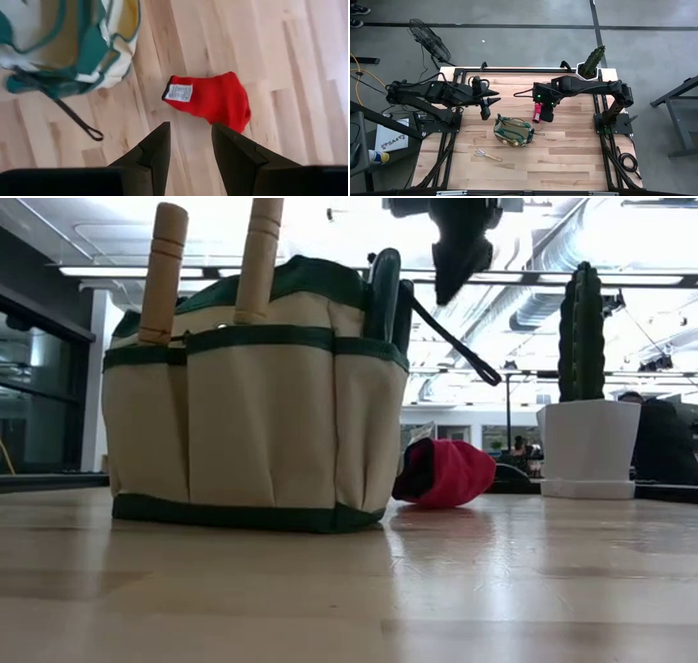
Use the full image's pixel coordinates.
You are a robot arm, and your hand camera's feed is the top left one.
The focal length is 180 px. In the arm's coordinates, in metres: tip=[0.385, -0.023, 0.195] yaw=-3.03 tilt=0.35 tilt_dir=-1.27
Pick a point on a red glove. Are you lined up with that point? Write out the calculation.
Red glove: pixel (215, 100)
Where the gripper would land: (192, 110)
Error right in the image ≈ 0.033 m
Error up in the image ≈ 0.013 m
Image right, in the arm's axes = (cos(yaw), sin(yaw)) = (cos(-3.03), sin(-3.03)) = (-0.994, -0.111)
Image up, in the arm's axes = (-sin(yaw), cos(yaw)) = (0.111, -0.994)
Move = error right * image right + error up * image up = 0.033 * (-0.994, -0.111) + 0.013 * (0.111, -0.994) = (-0.031, -0.017) m
Goal = tip + move = (0.385, -0.023) + (-0.031, -0.017) = (0.354, -0.040) m
Length of the move = sqrt((-0.031)^2 + (-0.017)^2) = 0.035 m
Lined up (within 0.02 m)? 0.035 >= 0.02, so no
